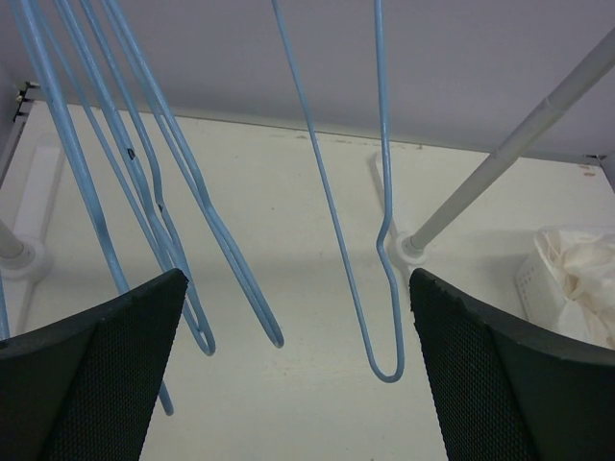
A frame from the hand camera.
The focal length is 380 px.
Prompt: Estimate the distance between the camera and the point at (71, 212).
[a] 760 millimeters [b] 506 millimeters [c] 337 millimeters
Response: [b] 506 millimeters

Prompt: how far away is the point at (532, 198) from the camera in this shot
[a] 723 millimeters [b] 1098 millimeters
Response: [a] 723 millimeters

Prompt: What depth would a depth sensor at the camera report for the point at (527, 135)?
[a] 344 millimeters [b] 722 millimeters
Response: [a] 344 millimeters

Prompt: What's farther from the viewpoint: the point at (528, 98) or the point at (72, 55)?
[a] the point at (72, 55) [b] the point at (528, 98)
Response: [b] the point at (528, 98)

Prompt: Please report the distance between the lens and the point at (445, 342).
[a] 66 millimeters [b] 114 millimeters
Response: [b] 114 millimeters

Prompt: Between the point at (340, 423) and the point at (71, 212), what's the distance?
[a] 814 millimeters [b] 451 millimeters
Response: [b] 451 millimeters

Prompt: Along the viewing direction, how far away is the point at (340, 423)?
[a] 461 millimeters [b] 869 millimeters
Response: [a] 461 millimeters

